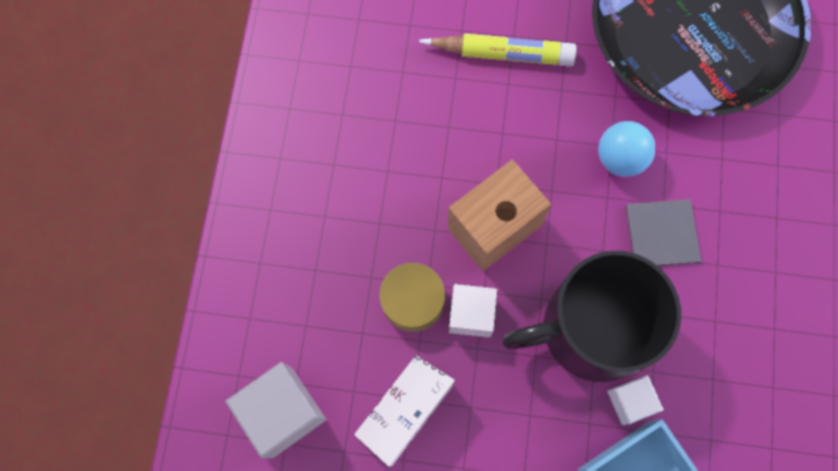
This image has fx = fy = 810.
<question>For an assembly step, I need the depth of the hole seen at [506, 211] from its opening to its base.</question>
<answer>~20 millimetres.</answer>
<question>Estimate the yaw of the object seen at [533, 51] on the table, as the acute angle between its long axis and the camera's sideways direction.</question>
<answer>~7 degrees.</answer>
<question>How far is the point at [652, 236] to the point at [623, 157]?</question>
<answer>~68 millimetres.</answer>
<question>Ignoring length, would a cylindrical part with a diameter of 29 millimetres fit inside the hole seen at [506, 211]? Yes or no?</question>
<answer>No.</answer>
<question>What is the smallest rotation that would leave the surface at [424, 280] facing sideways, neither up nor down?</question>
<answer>~90 degrees.</answer>
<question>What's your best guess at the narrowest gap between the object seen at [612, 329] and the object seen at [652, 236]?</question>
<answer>~15 millimetres.</answer>
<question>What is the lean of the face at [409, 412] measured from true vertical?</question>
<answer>~42 degrees.</answer>
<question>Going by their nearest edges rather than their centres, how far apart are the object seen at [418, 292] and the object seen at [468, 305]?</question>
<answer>~6 millimetres.</answer>
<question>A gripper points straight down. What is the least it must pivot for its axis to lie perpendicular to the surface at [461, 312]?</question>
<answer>~0 degrees.</answer>
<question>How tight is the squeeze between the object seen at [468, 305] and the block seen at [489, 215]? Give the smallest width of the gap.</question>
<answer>~19 millimetres.</answer>
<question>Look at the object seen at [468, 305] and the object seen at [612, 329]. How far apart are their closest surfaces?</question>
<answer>~10 millimetres.</answer>
